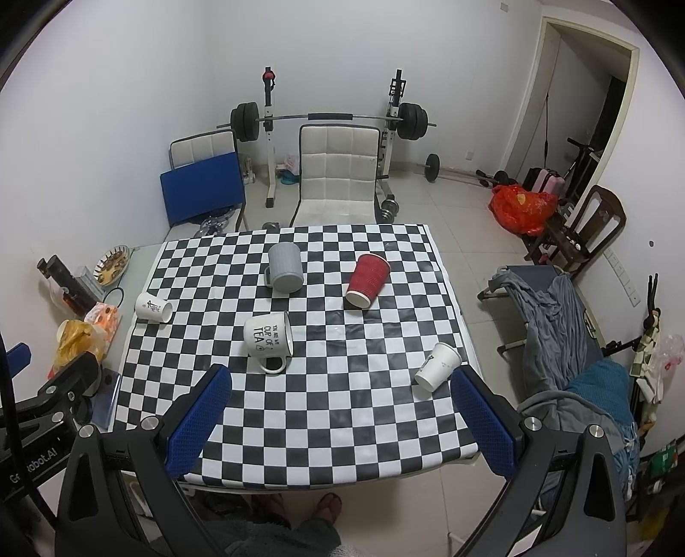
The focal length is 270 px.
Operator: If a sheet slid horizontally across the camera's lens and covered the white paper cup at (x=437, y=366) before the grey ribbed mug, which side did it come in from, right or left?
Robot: right
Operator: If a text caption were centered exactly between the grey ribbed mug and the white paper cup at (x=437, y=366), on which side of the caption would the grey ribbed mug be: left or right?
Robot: left
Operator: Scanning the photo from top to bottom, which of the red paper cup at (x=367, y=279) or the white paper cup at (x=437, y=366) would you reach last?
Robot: the white paper cup
